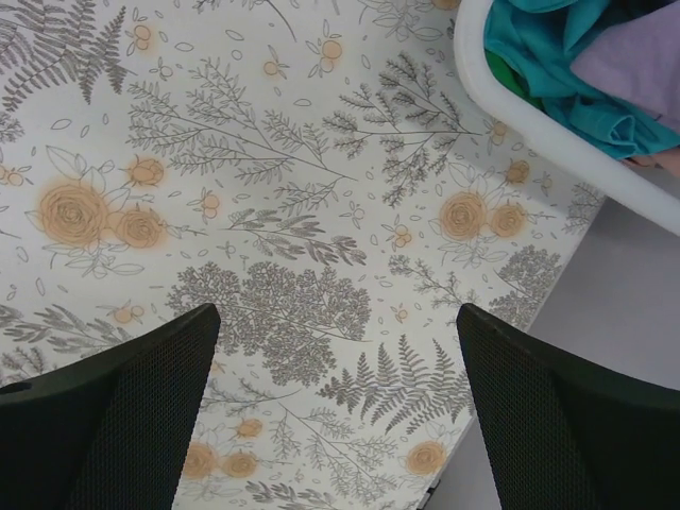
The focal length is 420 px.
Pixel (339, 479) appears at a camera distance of 38.9cm.
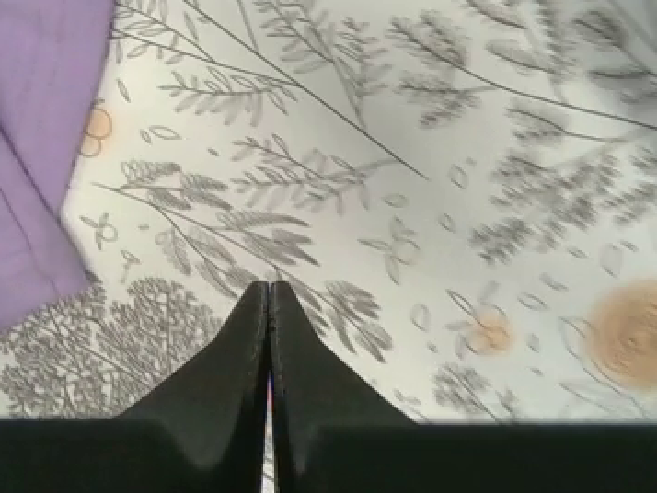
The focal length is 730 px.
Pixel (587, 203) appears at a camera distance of 23.0cm.
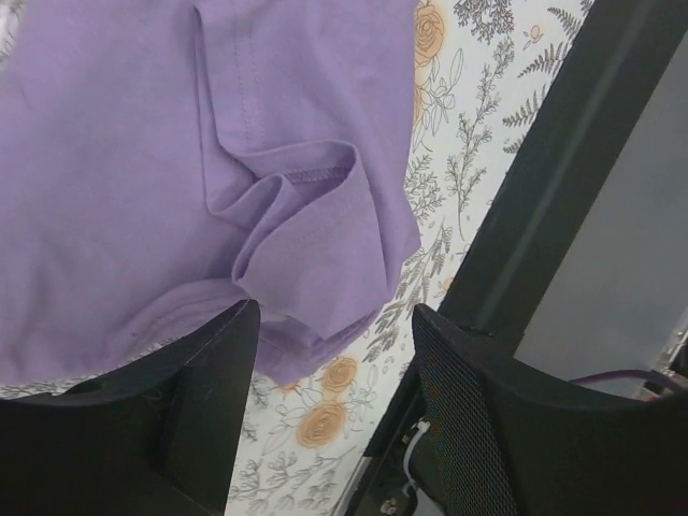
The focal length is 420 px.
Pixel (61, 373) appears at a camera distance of 18.5cm.
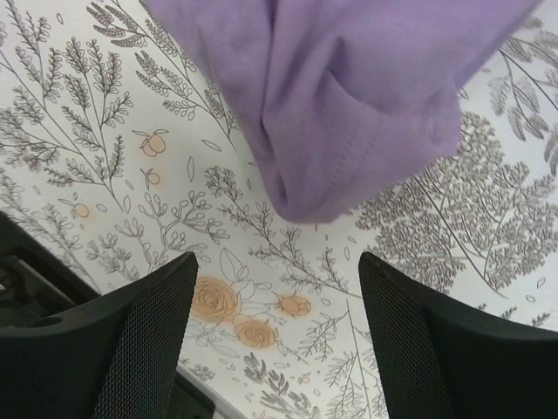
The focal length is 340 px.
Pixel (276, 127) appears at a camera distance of 15.8cm.
